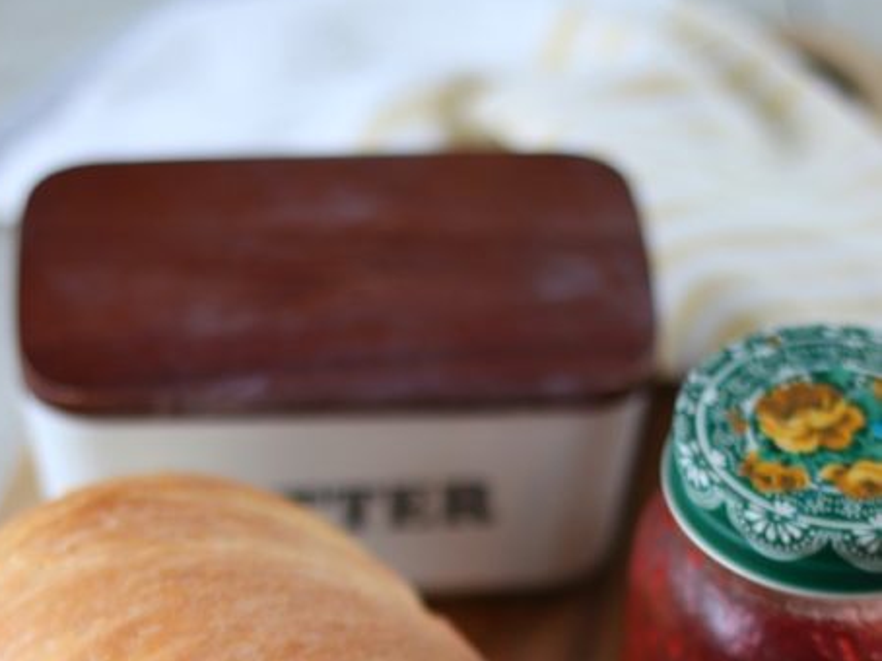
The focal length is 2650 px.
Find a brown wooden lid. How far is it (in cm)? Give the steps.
Position in the image: (333, 282)
Edges: (24, 288), (647, 282)
Apparent size = sqrt((647 - 24)**2 + (288 - 282)**2) = 623 px
Real size ~ 16.5 cm
Distance = focal length * real size / apparent size = 2650 * 16.5 / 623 = 70.2 cm
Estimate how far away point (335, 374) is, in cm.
68.2
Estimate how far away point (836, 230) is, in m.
0.807
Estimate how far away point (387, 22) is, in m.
0.926
